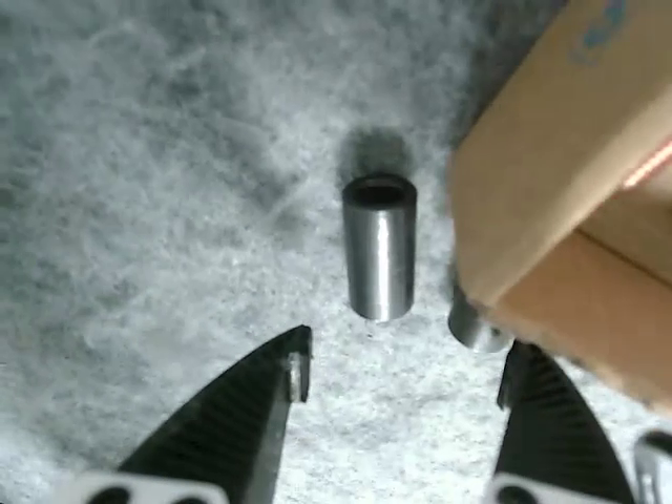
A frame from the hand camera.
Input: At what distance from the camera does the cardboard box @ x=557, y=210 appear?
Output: 67 millimetres, roughly.
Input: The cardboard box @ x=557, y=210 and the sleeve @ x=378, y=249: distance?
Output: Approximately 53 millimetres.
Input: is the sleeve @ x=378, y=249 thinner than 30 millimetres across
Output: Yes.
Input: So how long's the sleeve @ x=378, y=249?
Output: About 40 millimetres, I think.
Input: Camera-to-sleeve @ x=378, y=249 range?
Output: Looks like 115 millimetres.
